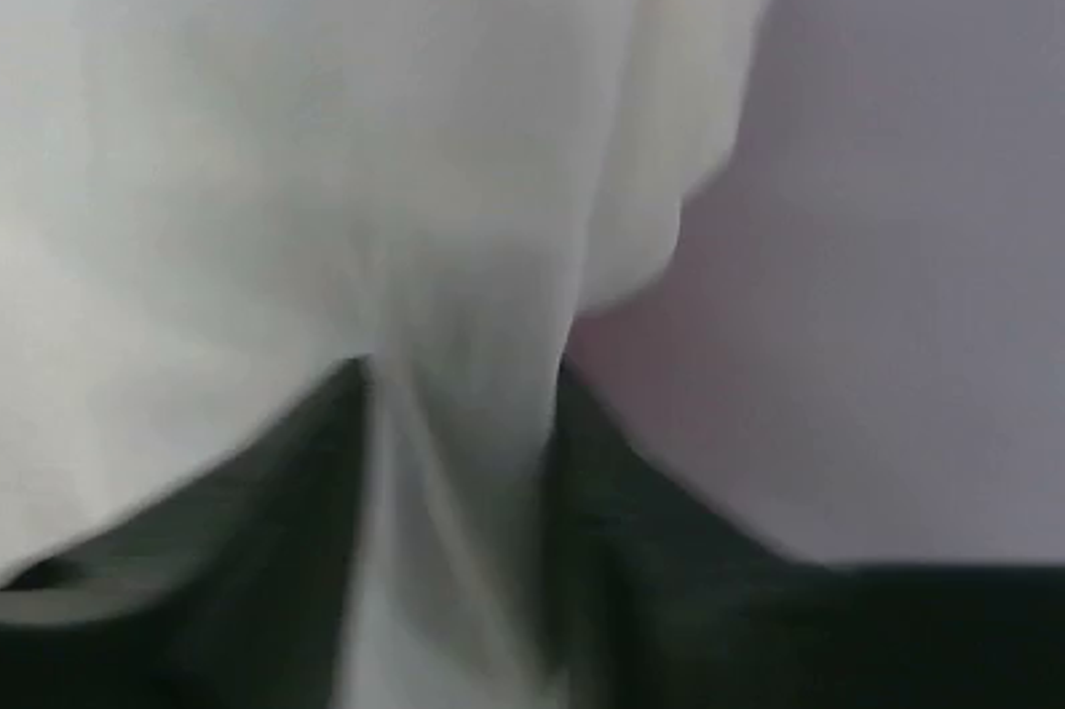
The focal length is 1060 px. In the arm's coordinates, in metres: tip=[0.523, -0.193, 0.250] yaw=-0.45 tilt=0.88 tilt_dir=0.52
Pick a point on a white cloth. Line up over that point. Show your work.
White cloth: at (145, 17)
Where the gripper would land: (454, 381)
Gap right in the picture ≈ -0.027 m
Gap up in the picture ≈ 0.051 m
Picture right, in the arm's axes = (cos(yaw), sin(yaw)) = (cos(-0.45), sin(-0.45)) = (0.900, -0.435)
Picture up, in the arm's axes = (-sin(yaw), cos(yaw)) = (0.435, 0.900)
Move = gap right × picture right + gap up × picture up = -0.027 × (0.900, -0.435) + 0.051 × (0.435, 0.900) = (-0.002, 0.058) m
New position = tip + move = (0.523, -0.193) + (-0.002, 0.058) = (0.521, -0.135) m
Distance to move = √((-0.002)² + 0.058²) = 0.058 m
Already lined up (within 0.02 m)? 0.058 ≥ 0.02, so no
